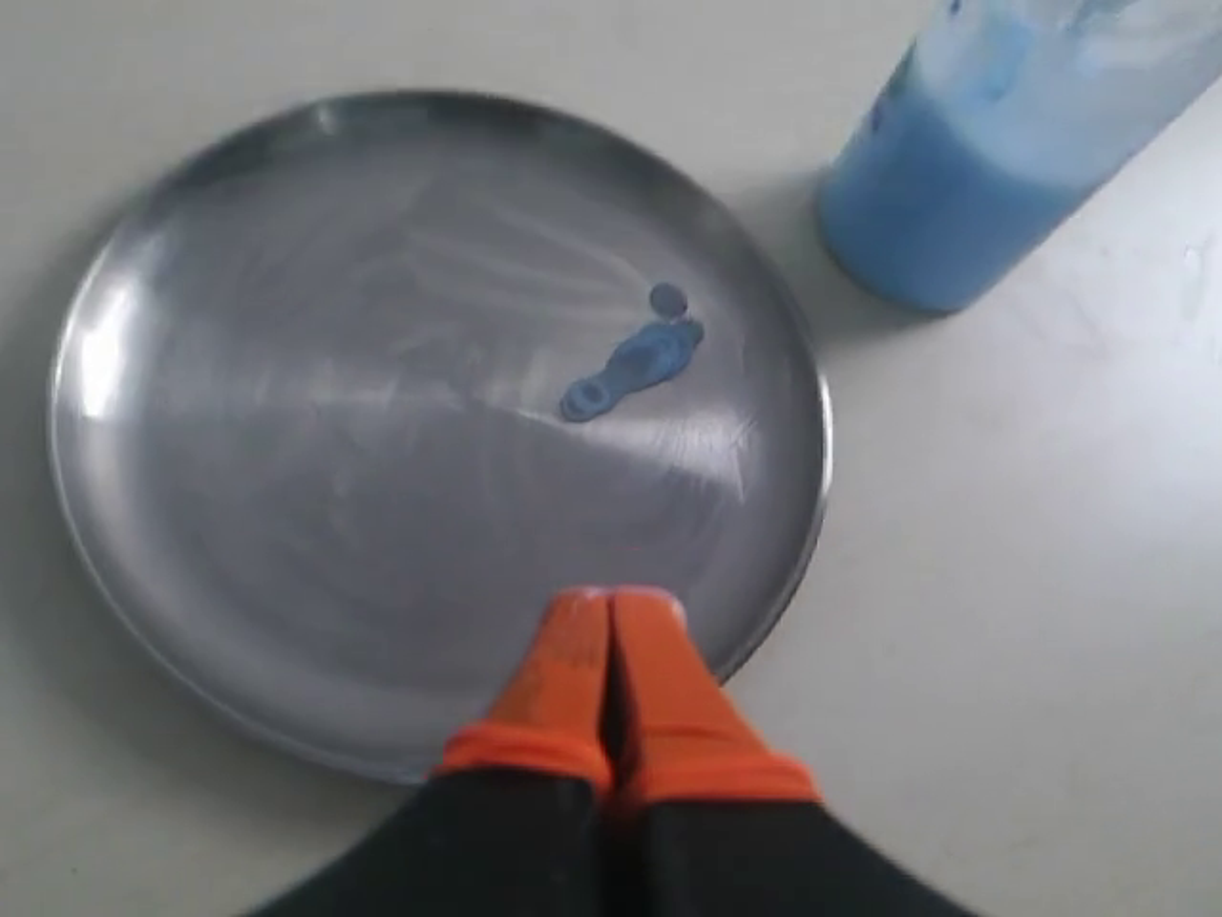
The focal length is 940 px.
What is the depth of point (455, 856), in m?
0.06
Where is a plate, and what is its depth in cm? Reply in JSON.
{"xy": [384, 402], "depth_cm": 32.9}
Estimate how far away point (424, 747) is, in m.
0.28
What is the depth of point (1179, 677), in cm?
34.6
